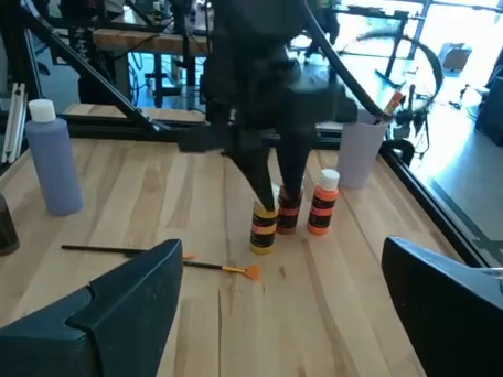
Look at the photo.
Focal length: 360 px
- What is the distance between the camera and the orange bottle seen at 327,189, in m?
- 0.504m
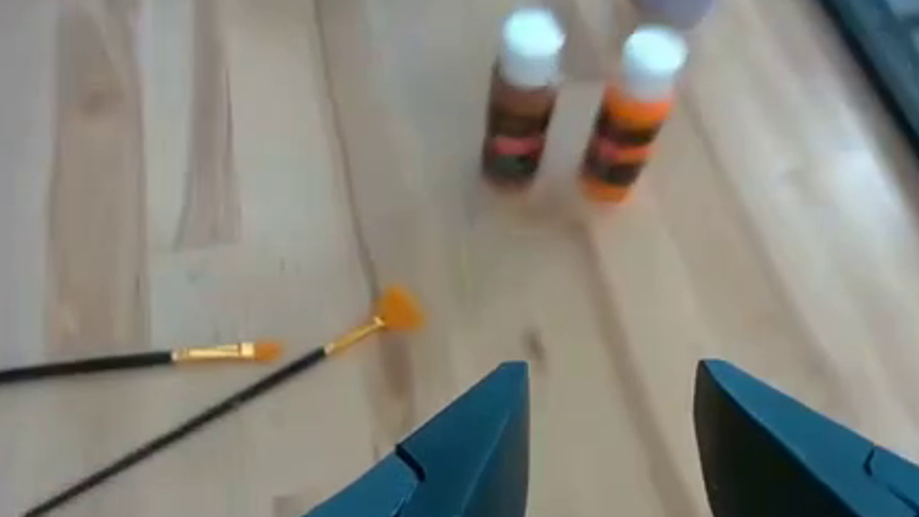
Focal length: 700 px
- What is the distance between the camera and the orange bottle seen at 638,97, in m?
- 0.327m
